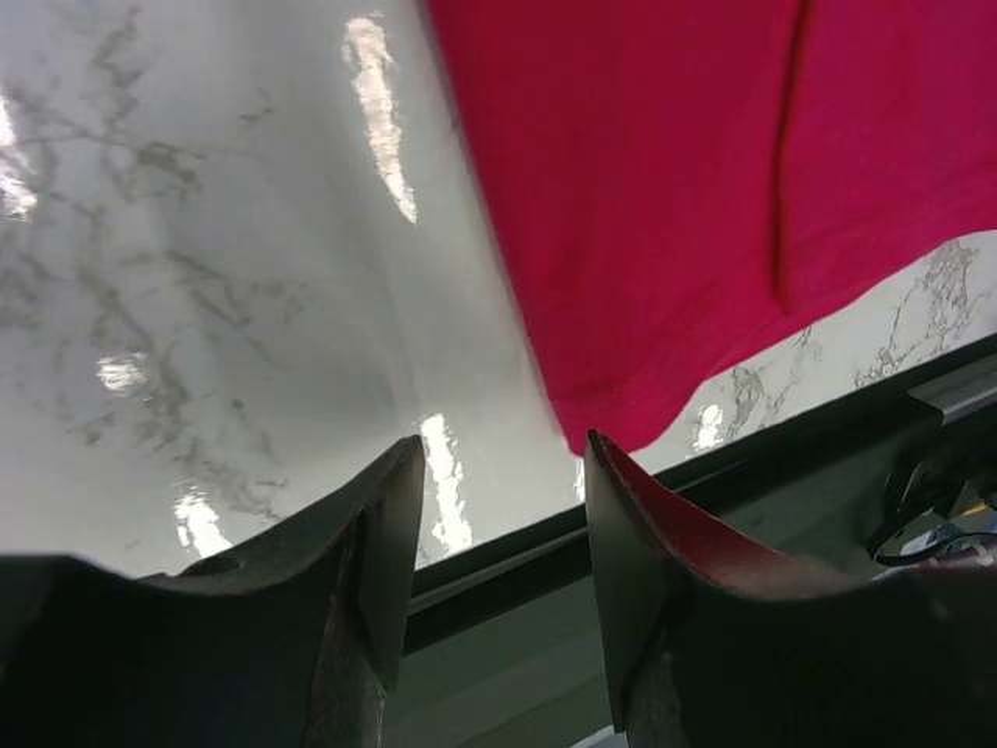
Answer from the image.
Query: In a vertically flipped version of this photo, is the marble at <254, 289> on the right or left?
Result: Left.
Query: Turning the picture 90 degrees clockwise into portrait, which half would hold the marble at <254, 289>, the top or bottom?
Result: Top.
